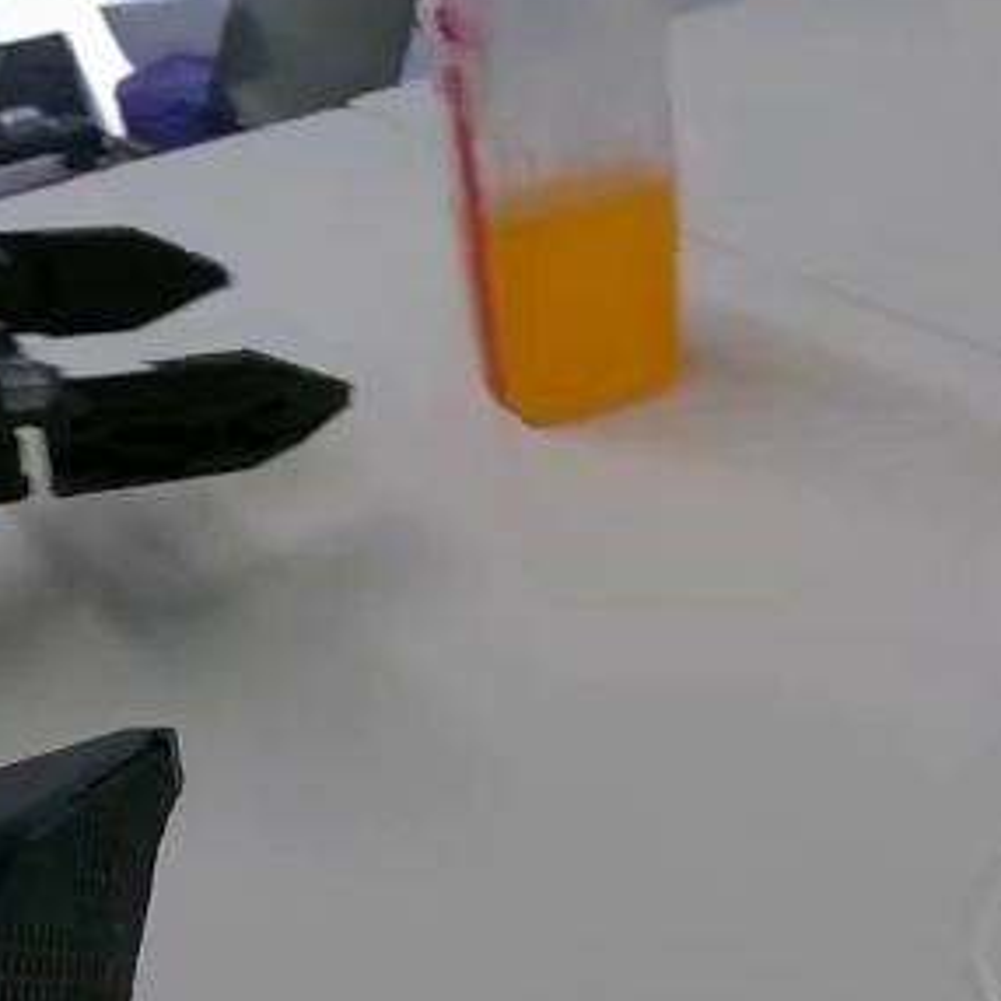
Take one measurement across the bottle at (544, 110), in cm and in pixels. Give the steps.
Actual span ≈ 5.7 cm
Opposite edges: (454, 118), (670, 100)
Apparent span = √((670 - 454)² + (118 - 100)²) = 217 px
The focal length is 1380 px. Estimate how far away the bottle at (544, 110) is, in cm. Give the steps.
Distance from the camera = focal length × actual span / apparent span = 1380 × 5.7 / 217 = 36.2 cm
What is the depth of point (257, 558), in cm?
34.8
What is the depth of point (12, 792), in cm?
8.4
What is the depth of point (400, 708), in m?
0.290
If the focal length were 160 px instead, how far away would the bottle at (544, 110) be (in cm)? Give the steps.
Distance from the camera = focal length × actual span / apparent span = 160 × 5.7 / 217 = 4.2 cm
